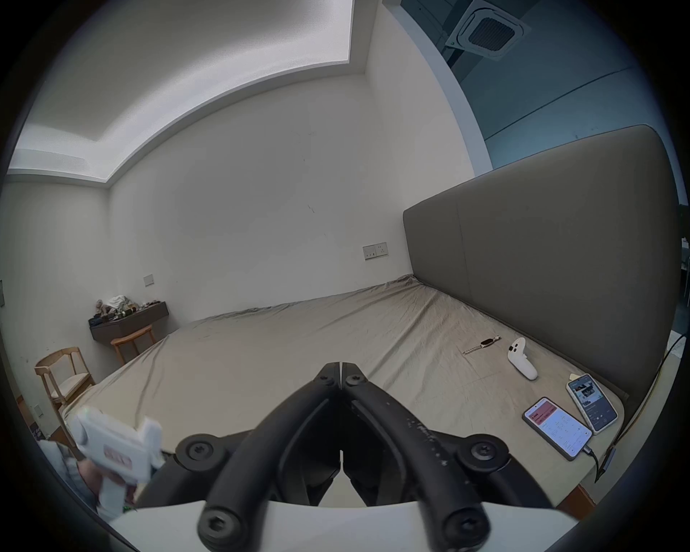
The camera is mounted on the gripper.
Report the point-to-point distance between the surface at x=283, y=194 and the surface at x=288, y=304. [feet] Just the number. 2.7
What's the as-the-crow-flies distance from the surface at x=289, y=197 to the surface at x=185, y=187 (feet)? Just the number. 3.3
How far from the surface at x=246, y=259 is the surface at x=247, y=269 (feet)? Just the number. 0.3
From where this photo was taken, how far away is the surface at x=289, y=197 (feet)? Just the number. 4.6
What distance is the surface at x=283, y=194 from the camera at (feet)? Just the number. 4.6
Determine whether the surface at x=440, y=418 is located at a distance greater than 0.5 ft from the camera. Yes
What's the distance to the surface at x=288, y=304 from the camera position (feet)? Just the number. 4.8
